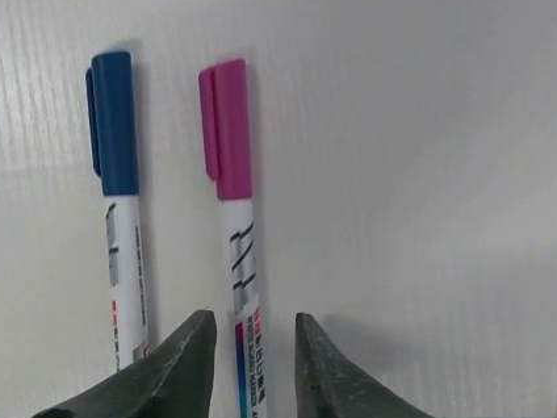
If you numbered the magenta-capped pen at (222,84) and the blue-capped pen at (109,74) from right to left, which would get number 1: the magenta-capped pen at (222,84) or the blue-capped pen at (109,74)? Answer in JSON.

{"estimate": "the magenta-capped pen"}

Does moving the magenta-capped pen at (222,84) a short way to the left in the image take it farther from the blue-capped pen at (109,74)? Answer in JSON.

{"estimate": "no"}

